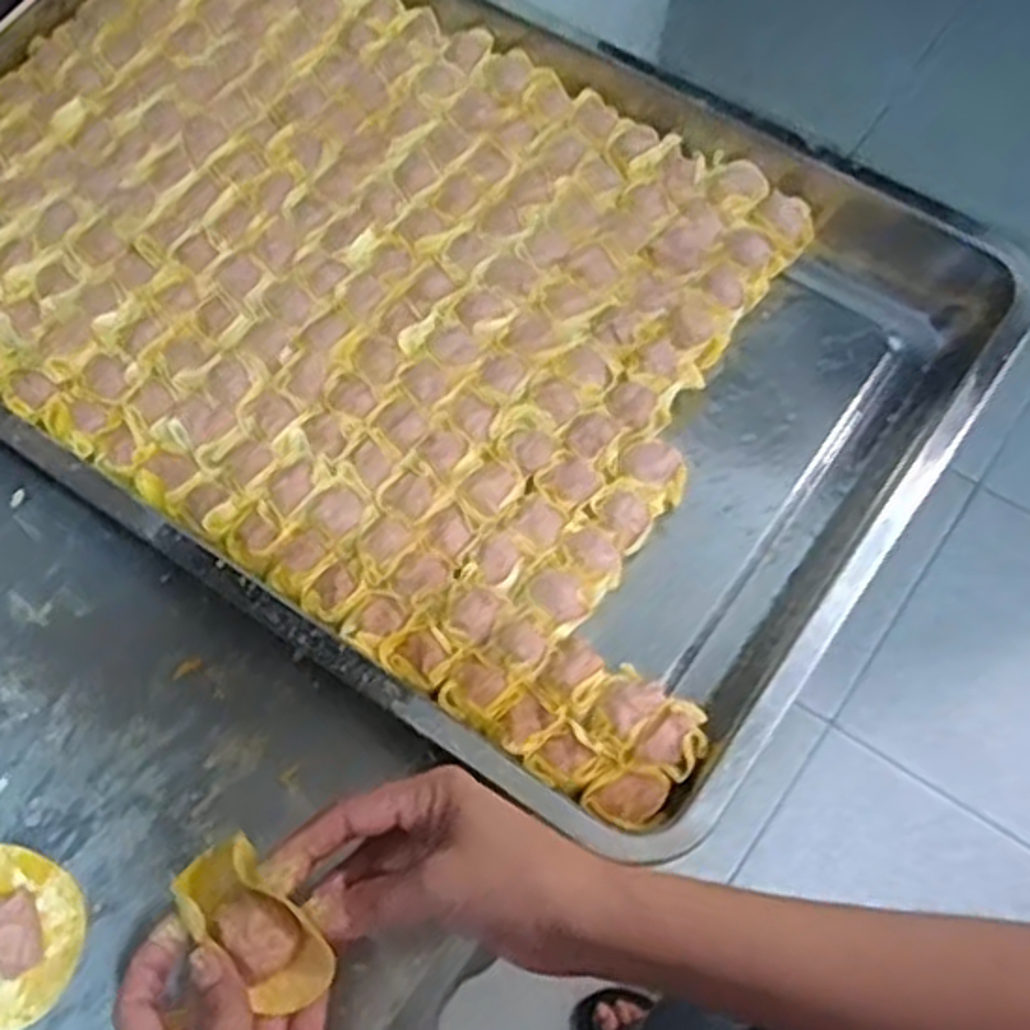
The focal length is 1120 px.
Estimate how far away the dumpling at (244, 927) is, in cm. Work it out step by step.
Opposite edges: (194, 859), (315, 1004)
True span ≈ 7.4 cm
Span in the image = √((315 - 194)² + (1004 - 859)²) = 189 px
Depth = focal length · true span / span in the image = 1120 · 7.4 / 189 = 43.9 cm
